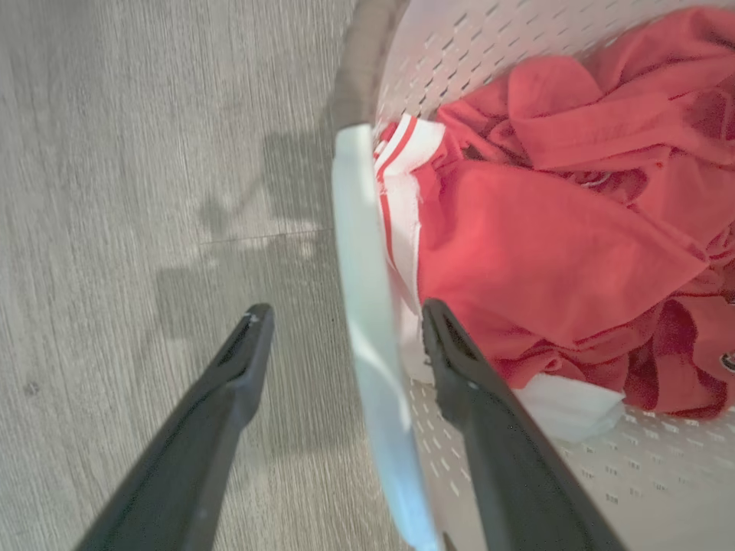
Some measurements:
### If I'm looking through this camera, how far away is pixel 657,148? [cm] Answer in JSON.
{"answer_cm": 18.0}

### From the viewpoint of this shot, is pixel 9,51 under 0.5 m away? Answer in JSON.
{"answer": true}

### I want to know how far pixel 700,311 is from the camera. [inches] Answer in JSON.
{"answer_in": 8.2}

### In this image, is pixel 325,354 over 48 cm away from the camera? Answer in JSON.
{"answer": false}

